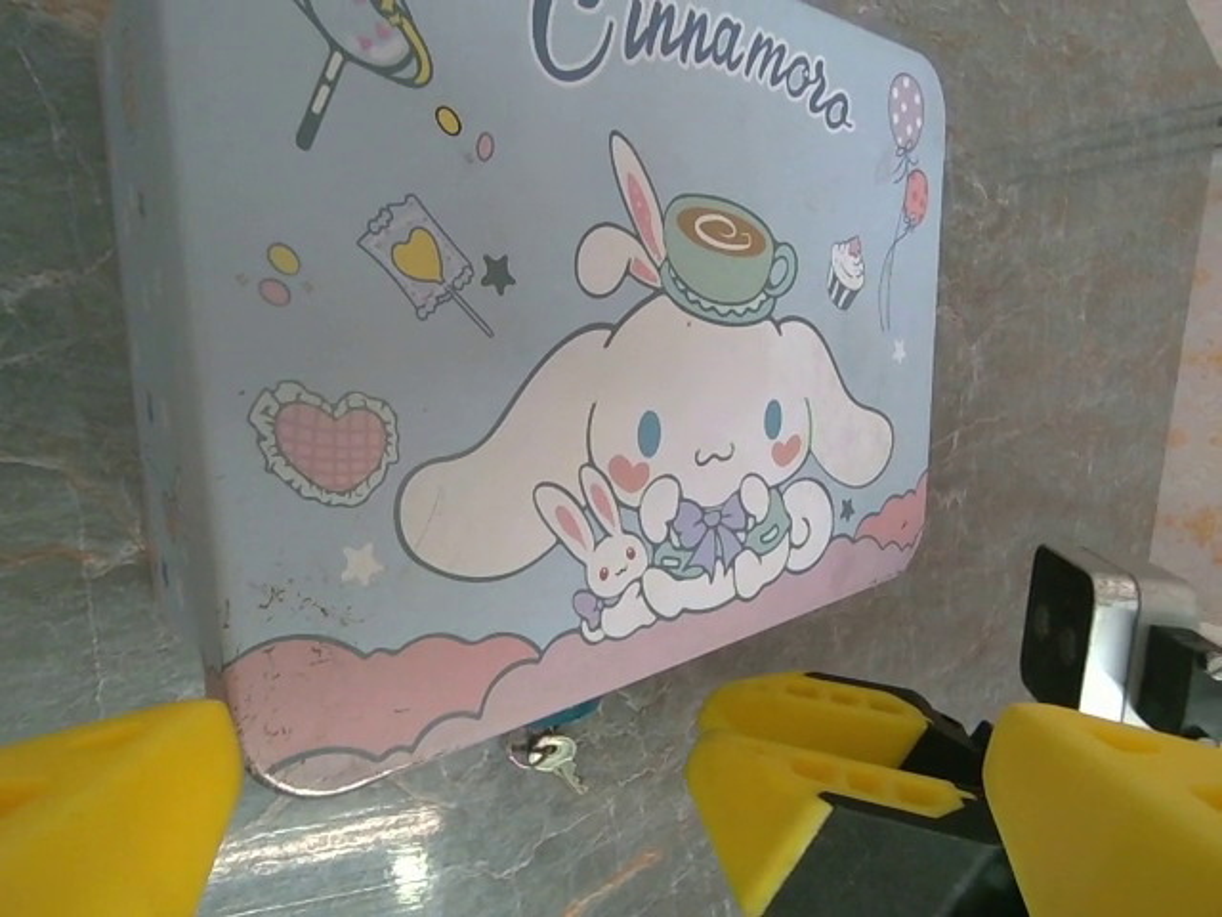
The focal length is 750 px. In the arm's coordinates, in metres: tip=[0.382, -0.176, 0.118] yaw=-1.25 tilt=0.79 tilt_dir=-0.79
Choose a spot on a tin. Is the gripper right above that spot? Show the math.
Tin: pixel (535, 344)
Spot straight below the gripper: (480, 667)
Offset right in the picture ≈ 0.012 m
Offset up in the picture ≈ 0.050 m
Picture right, in the arm's axes = (cos(yaw), sin(yaw)) = (cos(-1.25), sin(-1.25)) = (0.315, -0.949)
Picture up, in the arm's axes = (-sin(yaw), cos(yaw)) = (0.949, 0.315)
Move = offset right · picture right + offset up · picture up = 0.012 · (0.315, -0.949) + 0.050 · (0.949, 0.315) = (0.051, 0.004) m
New position = tip + move = (0.382, -0.176) + (0.051, 0.004) = (0.433, -0.172) m
Length of the move = √(0.051² + 0.004²) = 0.051 m
Lined up (within 0.02 m)? 0.051 ≥ 0.02, so no
